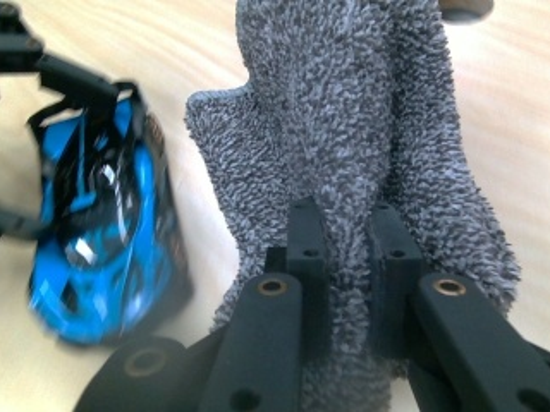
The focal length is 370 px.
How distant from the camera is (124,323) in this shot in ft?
0.55

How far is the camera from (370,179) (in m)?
0.08

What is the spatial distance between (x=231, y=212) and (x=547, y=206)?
15.5 centimetres

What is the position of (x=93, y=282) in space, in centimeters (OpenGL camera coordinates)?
(-8.1, -3.5, -17.5)

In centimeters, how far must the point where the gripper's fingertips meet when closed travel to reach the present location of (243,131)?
5.0

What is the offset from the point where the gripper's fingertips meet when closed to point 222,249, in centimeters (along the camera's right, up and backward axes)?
(-4.5, -1.4, -8.5)

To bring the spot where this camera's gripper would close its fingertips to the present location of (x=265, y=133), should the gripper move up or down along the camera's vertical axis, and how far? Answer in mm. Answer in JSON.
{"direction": "up", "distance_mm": 33}

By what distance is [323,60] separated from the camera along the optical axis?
0.269ft

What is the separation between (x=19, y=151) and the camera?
269 mm

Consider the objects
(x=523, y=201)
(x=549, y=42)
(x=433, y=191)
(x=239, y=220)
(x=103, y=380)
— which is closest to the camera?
(x=103, y=380)

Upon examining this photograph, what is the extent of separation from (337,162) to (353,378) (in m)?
0.05

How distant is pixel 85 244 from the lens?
18.3 cm

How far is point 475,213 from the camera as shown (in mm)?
74

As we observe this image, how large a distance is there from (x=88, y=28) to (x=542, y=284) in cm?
38.7

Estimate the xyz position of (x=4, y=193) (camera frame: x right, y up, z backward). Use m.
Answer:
(-0.171, 0.008, -0.251)

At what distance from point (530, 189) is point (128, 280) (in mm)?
199

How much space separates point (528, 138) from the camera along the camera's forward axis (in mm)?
192

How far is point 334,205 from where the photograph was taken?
0.08 meters

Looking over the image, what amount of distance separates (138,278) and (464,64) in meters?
0.23

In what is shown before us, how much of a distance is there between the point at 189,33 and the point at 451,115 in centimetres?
27.4

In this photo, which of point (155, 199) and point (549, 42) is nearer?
point (155, 199)

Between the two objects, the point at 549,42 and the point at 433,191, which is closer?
the point at 433,191

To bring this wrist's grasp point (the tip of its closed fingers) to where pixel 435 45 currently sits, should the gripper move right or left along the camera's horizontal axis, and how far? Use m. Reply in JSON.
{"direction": "right", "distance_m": 0.019}

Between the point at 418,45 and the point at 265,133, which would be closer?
the point at 418,45

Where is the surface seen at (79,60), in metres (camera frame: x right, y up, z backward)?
(-0.157, 0.118, -0.315)

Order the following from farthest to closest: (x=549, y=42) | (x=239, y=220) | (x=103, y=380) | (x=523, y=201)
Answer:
(x=549, y=42) → (x=523, y=201) → (x=239, y=220) → (x=103, y=380)

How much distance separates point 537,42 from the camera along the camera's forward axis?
227mm
